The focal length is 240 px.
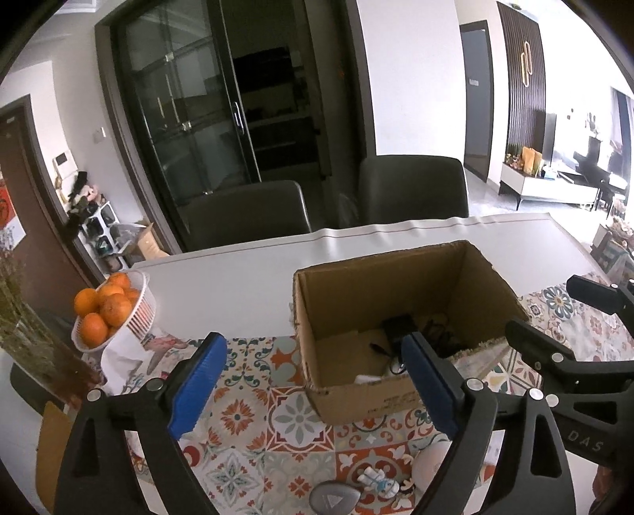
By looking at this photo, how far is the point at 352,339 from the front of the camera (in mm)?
362

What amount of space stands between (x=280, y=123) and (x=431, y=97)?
2.153 metres

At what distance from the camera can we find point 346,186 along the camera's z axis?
1608 mm

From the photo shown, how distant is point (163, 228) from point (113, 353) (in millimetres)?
1609

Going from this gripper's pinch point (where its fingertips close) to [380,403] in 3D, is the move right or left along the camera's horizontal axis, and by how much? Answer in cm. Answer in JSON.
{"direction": "right", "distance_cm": 6.8}

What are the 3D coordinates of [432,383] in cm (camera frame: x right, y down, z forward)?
(4.5, 4.3, 7.7)

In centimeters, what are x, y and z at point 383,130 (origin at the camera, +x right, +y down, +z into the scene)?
(38.3, -77.5, 115.8)

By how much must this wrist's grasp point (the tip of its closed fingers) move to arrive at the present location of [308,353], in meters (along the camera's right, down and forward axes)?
(-0.006, 0.056, 0.123)

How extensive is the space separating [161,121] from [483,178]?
343.2 centimetres

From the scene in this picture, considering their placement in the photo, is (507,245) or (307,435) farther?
(507,245)

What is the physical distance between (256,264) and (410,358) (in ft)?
1.630

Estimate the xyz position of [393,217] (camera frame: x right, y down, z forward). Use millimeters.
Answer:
(258, -171, 756)

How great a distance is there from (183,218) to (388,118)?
1.533 m

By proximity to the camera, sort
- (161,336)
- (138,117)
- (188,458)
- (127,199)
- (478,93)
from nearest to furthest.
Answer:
1. (188,458)
2. (161,336)
3. (138,117)
4. (127,199)
5. (478,93)

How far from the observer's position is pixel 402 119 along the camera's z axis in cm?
111.3

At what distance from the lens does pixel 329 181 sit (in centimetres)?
160.7

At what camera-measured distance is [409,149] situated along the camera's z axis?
4.038ft

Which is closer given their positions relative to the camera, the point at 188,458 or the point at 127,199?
the point at 188,458

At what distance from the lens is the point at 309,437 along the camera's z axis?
26.8 cm

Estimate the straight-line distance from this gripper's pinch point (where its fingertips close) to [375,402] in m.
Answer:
0.139

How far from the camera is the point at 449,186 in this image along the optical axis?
0.692 meters

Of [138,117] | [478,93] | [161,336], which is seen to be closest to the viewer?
[161,336]

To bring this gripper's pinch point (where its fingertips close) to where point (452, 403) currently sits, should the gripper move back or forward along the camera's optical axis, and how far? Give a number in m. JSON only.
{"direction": "back", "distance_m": 0.068}

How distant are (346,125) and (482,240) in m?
1.189

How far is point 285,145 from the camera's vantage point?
2.868 meters

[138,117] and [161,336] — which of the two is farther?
[138,117]

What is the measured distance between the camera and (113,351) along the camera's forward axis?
24.7cm
